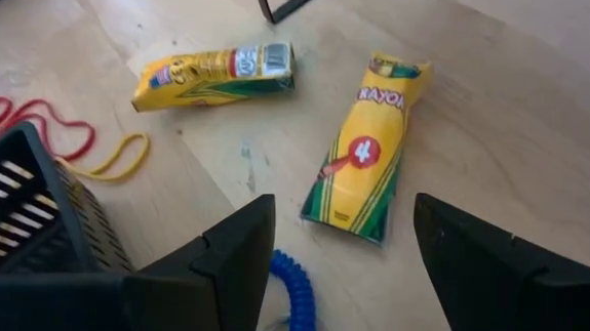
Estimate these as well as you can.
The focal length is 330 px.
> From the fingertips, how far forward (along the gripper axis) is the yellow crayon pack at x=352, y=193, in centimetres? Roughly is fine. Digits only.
3
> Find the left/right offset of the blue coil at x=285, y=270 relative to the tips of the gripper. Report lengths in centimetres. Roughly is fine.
left by 2
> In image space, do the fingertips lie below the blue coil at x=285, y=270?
No
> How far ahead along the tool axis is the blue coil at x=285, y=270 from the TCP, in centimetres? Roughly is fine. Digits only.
2
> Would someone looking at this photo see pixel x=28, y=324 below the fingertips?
Yes
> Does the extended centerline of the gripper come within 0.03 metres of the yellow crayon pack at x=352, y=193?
Yes
